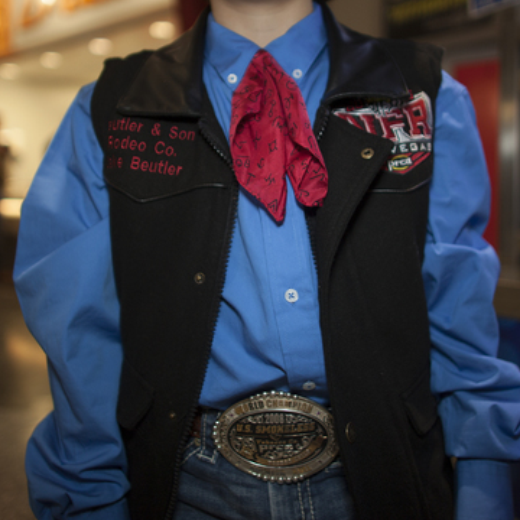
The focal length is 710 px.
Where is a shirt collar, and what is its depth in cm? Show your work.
Pixel: (280, 48)
Endpoints: (204, 57), (327, 39)
Apparent span = √((327 − 204)² + (57 − 39)²) = 124 px
Real span ≈ 11.2 cm
Distance = focal length × real span ÷ apparent span = 710 × 11.2 ÷ 124 = 64.1 cm
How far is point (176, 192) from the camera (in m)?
0.582
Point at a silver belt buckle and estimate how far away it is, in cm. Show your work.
Pixel: (276, 436)
Endpoints: (214, 431), (337, 442)
Apparent span = √((337 − 214)² + (442 − 431)²) = 123 px
Real span ≈ 10.1 cm
Distance = focal length × real span ÷ apparent span = 710 × 10.1 ÷ 123 = 58.3 cm
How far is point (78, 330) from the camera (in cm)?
60.0
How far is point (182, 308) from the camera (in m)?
0.571
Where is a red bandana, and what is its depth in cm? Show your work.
Pixel: (275, 139)
Endpoints: (254, 55), (282, 220)
Apparent span = √((282 − 254)² + (220 − 55)²) = 167 px
Real span ≈ 13.6 cm
Distance = focal length × real span ÷ apparent span = 710 × 13.6 ÷ 167 = 57.8 cm
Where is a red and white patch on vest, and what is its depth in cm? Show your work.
Pixel: (397, 129)
Endpoints: (337, 109), (431, 146)
Apparent span = √((431 − 337)² + (146 − 109)²) = 101 px
Real span ≈ 8.7 cm
Distance = focal length × real span ÷ apparent span = 710 × 8.7 ÷ 101 = 61.2 cm
